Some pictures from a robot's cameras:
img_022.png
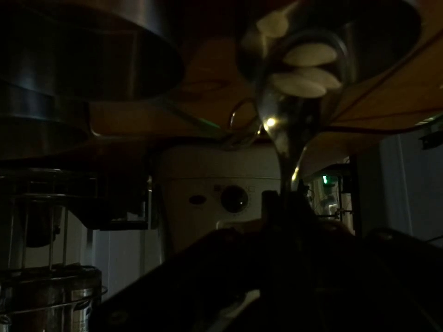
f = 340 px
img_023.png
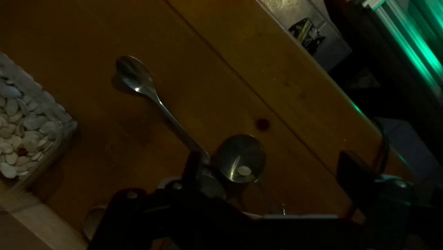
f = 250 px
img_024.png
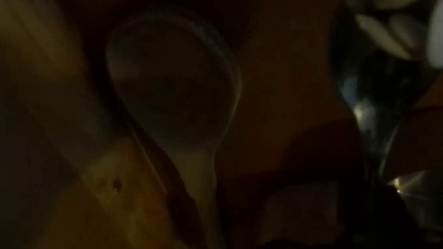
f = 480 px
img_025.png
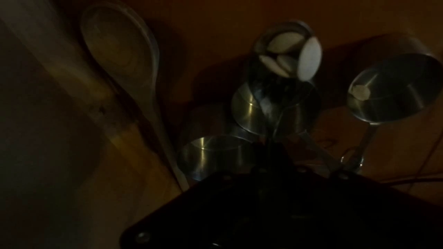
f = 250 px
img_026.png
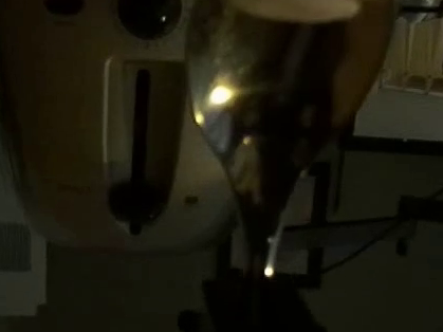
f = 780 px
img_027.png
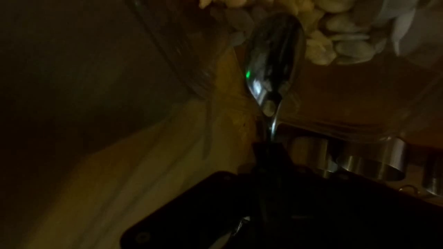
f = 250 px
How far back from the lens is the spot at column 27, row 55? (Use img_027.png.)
9.4 cm

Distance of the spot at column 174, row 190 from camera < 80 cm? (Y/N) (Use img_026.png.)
Y

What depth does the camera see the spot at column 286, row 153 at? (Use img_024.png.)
23.9 cm

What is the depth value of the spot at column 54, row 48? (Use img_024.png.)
19.4 cm

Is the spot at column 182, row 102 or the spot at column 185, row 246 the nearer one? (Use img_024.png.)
the spot at column 182, row 102

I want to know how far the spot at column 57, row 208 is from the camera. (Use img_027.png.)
12.3 cm

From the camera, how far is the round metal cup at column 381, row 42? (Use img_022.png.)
11.9 cm

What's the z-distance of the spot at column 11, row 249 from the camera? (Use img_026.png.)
182.7 cm

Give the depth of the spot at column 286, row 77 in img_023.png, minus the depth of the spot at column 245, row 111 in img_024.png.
10.5 cm

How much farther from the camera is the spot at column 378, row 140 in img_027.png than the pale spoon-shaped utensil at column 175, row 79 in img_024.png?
6.5 cm

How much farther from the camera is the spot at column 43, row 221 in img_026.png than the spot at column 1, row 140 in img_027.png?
27.2 cm

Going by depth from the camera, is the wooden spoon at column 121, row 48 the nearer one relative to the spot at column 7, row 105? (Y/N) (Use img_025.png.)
N

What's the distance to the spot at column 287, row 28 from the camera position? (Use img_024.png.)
18.5 cm

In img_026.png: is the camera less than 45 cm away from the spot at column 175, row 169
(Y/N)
Y

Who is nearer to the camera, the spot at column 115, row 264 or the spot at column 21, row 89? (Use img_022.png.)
the spot at column 21, row 89

